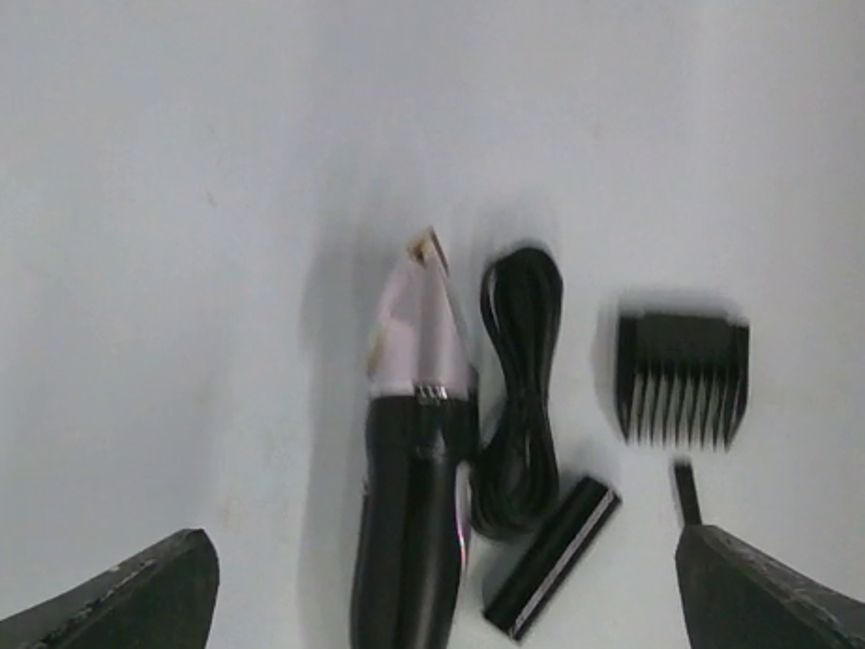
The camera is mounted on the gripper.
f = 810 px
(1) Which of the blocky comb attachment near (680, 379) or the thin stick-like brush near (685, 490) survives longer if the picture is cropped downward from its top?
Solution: the thin stick-like brush
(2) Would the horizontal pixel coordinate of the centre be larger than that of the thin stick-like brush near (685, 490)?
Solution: no
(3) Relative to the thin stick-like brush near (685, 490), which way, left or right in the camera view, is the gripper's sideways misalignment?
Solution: left
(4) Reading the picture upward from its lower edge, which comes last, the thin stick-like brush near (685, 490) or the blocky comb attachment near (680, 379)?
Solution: the blocky comb attachment
